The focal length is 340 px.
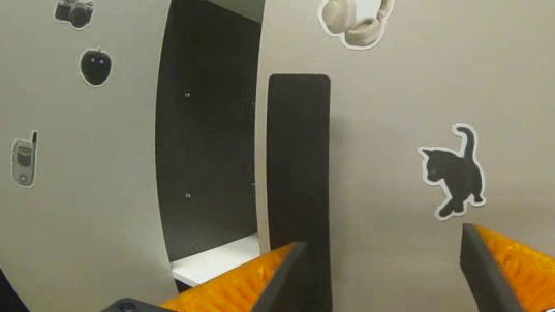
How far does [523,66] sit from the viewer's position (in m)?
0.14

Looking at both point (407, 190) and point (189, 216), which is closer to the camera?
point (407, 190)

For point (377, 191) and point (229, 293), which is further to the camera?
point (377, 191)

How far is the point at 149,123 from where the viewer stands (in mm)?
397

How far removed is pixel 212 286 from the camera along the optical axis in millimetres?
119

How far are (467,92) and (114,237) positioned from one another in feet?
1.32

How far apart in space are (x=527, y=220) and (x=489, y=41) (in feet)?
0.41

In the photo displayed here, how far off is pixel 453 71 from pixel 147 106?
0.35 metres

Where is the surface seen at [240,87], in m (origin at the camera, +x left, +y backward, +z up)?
(0.066, -0.547, 0.128)

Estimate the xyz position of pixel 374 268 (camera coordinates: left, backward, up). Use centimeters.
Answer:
(-5.7, -19.7, -8.5)

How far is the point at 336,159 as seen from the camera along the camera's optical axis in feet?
0.66

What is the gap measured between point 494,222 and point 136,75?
15.40 inches

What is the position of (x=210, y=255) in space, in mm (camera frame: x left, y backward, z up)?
(113, -497, -179)

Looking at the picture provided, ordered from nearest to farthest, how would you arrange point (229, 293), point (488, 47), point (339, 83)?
1. point (229, 293)
2. point (488, 47)
3. point (339, 83)

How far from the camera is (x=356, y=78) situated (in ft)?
0.62

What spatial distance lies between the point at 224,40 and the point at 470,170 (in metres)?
0.44

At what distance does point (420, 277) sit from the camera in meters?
0.18

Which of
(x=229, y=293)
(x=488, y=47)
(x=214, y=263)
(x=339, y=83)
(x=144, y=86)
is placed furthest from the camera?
(x=214, y=263)

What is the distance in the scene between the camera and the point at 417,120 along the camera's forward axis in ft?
0.58

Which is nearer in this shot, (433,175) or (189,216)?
(433,175)

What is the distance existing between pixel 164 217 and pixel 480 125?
0.41 meters

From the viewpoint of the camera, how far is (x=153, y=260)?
1.358ft

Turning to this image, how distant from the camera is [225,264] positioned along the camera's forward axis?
468mm
